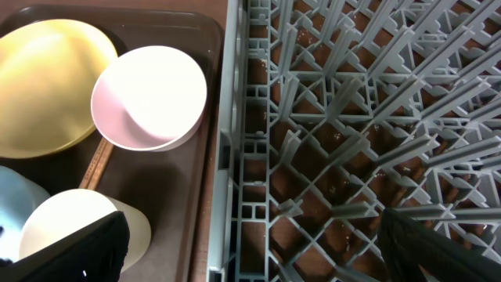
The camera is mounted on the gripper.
[INFO] fingertip-nearest of the yellow plate at 58,52, the dark brown serving tray at 152,180: The dark brown serving tray
[INFO] L/R of the pink bowl at 149,99 w.r.t. gripper: Left
[INFO] the pink bowl at 149,99 forward distance from tips along the gripper's pointing direction: 22.0 centimetres
